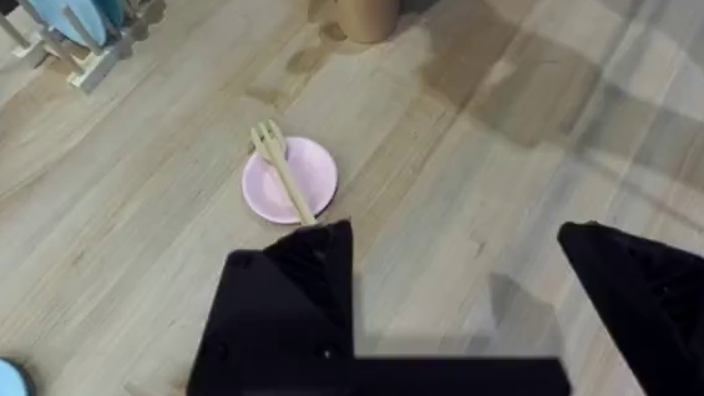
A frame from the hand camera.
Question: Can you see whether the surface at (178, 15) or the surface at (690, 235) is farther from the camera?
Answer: I'd go with the surface at (178, 15).

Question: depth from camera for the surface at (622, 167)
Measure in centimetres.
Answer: About 38.7cm from the camera.

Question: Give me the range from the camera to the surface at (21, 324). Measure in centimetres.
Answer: It's 34.9cm away.

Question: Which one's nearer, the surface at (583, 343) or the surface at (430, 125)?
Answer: The surface at (583, 343) is closer to the camera.

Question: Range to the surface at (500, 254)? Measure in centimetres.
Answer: 36.0cm.

